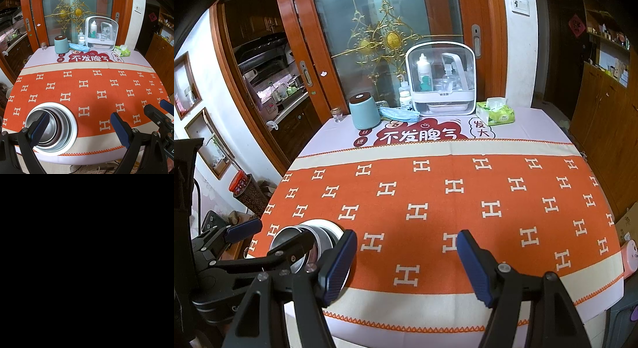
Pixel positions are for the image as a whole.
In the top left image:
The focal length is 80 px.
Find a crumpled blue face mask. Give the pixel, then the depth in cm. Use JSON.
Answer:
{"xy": [79, 47], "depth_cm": 61.1}

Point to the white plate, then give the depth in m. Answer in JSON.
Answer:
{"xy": [71, 120], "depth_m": 0.294}

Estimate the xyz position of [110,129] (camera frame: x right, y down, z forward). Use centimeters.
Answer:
(10.0, 17.1, 29.9)

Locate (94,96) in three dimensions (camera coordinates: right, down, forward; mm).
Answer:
(35, 46, 387)

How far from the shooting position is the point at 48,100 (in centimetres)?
35.3

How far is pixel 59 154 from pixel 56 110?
17.4 centimetres

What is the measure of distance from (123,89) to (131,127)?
208 millimetres

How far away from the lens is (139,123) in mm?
312

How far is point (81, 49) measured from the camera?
24.39 inches

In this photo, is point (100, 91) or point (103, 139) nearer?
point (103, 139)

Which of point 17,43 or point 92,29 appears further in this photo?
point 17,43

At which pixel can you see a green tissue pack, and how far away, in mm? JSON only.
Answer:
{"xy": [122, 51], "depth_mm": 602}

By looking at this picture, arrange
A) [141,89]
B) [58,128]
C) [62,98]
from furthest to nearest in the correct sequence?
[141,89]
[62,98]
[58,128]

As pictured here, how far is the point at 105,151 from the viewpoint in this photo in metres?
0.240

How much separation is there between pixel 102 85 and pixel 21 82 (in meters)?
0.502

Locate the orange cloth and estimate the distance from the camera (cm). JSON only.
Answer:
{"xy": [93, 87], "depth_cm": 42.0}

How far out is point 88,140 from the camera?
0.268 m

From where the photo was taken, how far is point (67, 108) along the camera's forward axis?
32.2 cm

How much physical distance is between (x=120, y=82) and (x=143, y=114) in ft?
0.777

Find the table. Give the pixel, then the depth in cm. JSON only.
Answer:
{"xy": [140, 57], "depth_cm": 69.9}

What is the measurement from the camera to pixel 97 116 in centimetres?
33.0

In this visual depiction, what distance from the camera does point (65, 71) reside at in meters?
0.477

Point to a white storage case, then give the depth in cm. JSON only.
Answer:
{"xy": [101, 33], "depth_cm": 57.8}
